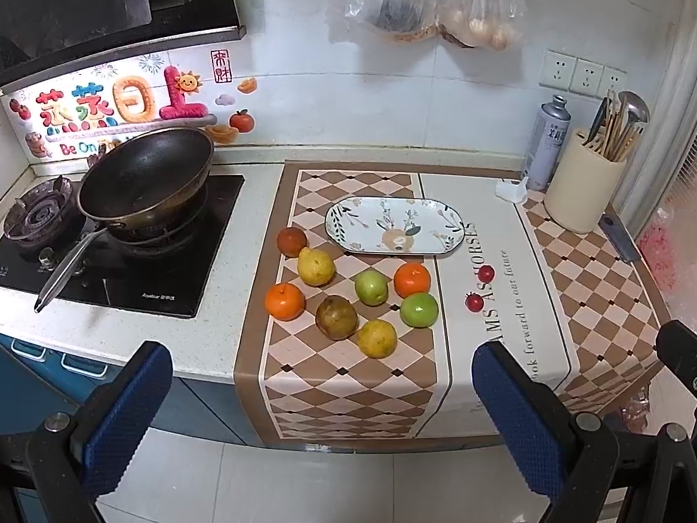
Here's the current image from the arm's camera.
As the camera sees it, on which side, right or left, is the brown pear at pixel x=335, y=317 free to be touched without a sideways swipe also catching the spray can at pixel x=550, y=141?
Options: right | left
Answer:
left
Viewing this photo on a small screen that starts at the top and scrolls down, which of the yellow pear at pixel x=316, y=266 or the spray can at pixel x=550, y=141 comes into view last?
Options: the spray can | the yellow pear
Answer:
the yellow pear
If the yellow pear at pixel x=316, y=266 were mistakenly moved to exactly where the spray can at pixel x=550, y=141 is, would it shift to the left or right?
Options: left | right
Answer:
right
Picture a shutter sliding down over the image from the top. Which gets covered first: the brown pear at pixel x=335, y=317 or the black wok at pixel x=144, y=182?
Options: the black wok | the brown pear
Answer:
the black wok
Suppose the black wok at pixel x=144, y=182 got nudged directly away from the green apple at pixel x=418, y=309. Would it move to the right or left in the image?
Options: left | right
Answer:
left
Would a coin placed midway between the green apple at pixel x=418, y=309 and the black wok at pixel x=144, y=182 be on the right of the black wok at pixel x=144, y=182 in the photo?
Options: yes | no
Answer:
yes
